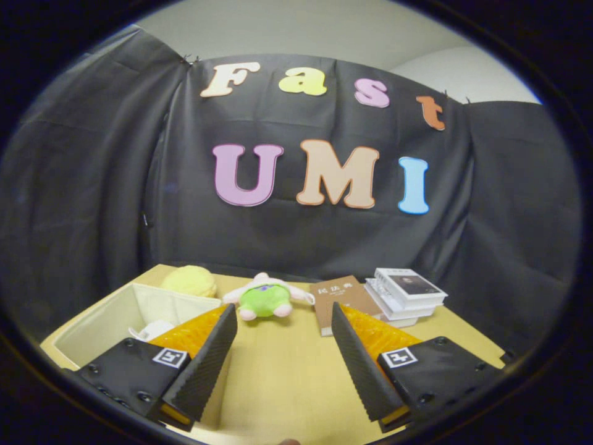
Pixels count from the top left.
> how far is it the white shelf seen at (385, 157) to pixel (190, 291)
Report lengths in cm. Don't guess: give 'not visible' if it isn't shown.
not visible
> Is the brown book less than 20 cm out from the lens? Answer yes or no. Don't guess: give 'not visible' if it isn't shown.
No
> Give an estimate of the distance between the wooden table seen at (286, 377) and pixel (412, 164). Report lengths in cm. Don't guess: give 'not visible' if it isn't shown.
In the real scene, the wooden table seen at (286, 377) and pixel (412, 164) are separated by 108.8 cm, point to point.
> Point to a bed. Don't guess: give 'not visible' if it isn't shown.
not visible
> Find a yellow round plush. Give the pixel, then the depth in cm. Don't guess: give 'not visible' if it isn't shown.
(190, 281), 47.8 cm
